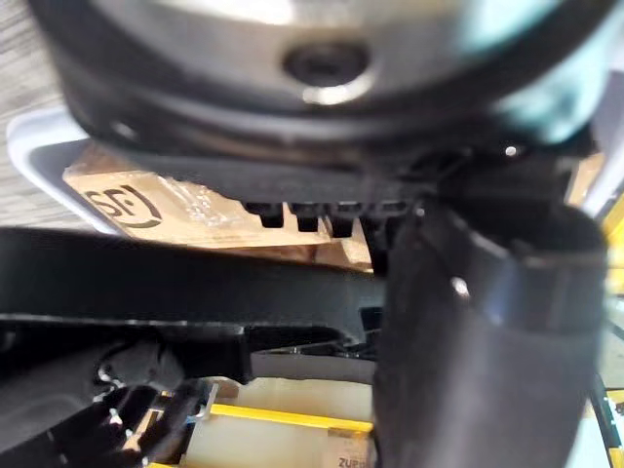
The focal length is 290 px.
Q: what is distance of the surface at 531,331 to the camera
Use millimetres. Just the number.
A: 42
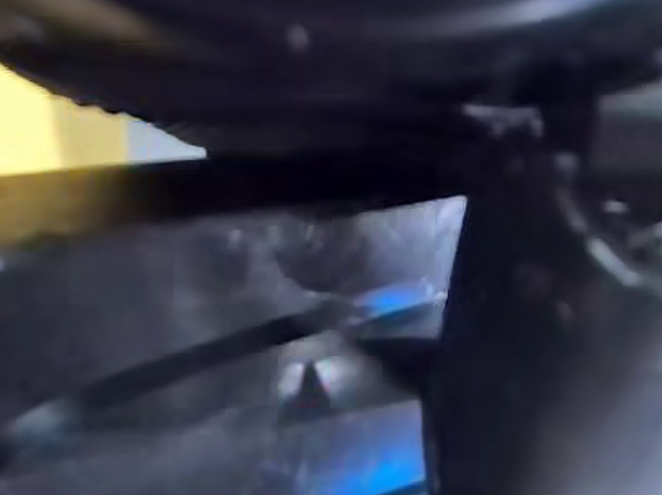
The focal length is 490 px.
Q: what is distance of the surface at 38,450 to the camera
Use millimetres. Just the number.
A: 69
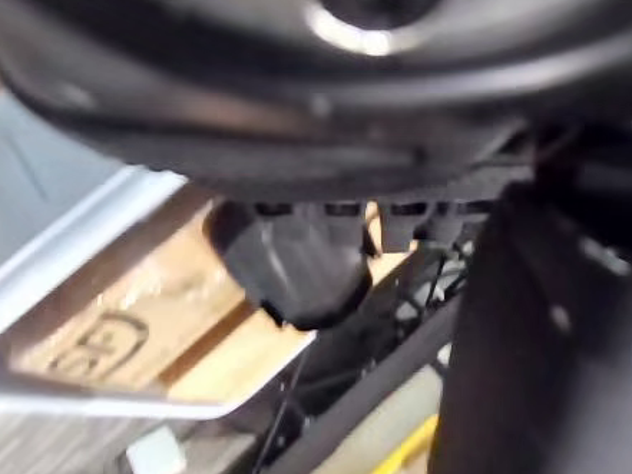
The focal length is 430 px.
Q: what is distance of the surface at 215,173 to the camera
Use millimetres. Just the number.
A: 69
